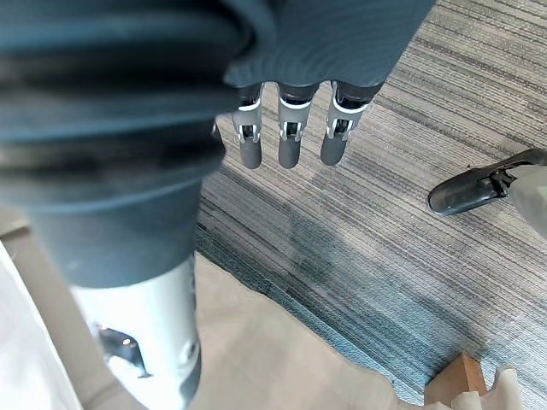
At what distance from the camera does the wooden block at 461,376 appear? Give it in inches. Round it. Spell it out.
twenty-one inches
Need depth of point 328,228 from the camera. Give it in inches. Round it. Spell it out.
twenty-five inches
depth check: point 437,324 beyond point 353,91?
yes
distance camera point 319,73
Give it in inches. Round it. Spell it out.
three inches
What depth does the camera see point 525,363 at? Give it in inches. Round it. Spell it out.
twenty-one inches
